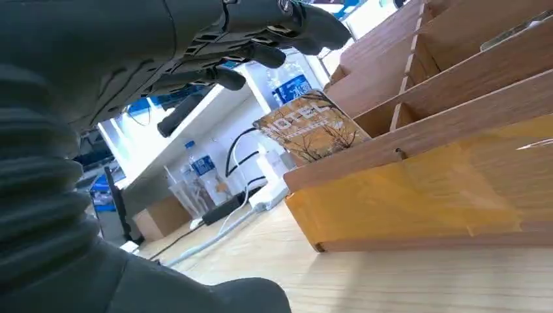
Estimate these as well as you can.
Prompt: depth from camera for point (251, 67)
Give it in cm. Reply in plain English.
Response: Looks like 48.8 cm.

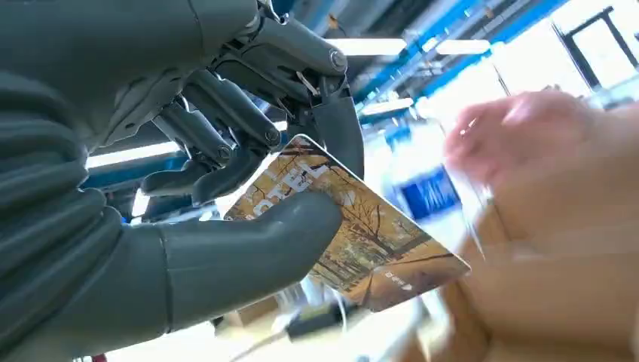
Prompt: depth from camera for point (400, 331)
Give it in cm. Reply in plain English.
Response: Looks like 37.0 cm.

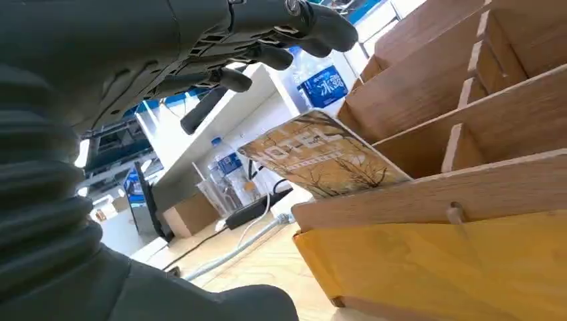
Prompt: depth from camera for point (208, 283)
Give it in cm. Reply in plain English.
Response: Looks like 36.0 cm.

